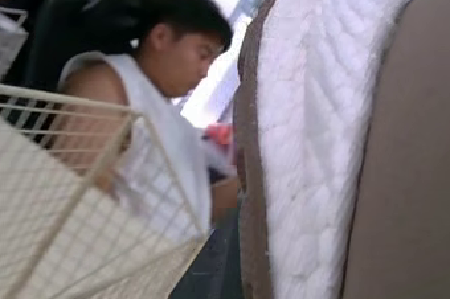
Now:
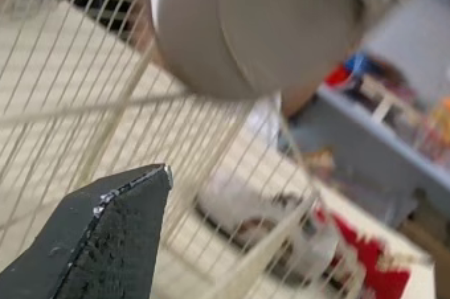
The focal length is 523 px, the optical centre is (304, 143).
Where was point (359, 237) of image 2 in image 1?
out of view
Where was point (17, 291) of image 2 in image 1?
on the gripper
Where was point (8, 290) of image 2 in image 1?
on the gripper
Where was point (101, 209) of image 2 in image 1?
on the gripper
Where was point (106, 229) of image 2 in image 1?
on the gripper
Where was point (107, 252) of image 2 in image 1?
on the gripper
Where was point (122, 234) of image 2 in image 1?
on the gripper
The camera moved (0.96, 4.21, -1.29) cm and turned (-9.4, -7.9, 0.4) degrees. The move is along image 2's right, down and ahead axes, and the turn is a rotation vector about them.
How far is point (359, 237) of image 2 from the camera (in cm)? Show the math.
Same point in image 1: out of view, so can't triangulate
Depth ≈ 59.1 cm
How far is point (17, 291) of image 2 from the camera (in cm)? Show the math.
Same point in image 1: it moves with the camera, so can't triangulate
Depth ≈ 6.0 cm
